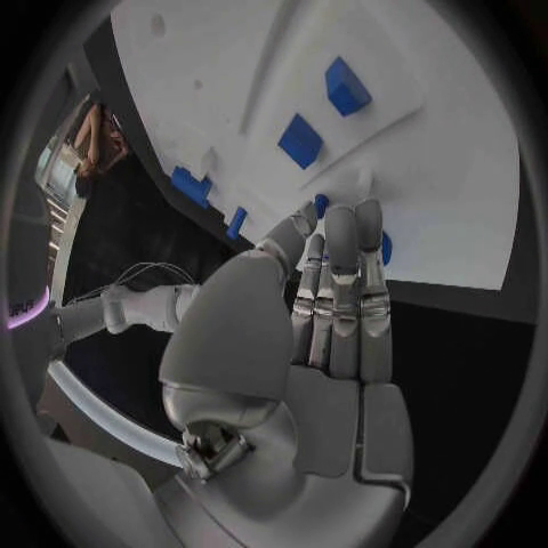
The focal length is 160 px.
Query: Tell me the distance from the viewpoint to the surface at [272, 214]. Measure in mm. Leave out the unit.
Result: 201
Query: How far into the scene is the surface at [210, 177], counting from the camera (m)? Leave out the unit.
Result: 0.202
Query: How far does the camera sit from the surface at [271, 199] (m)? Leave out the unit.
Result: 0.178
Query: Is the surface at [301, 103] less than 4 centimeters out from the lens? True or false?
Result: false
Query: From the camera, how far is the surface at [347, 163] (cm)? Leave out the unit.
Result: 8.9
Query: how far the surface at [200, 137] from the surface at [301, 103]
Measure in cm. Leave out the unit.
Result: 12.2
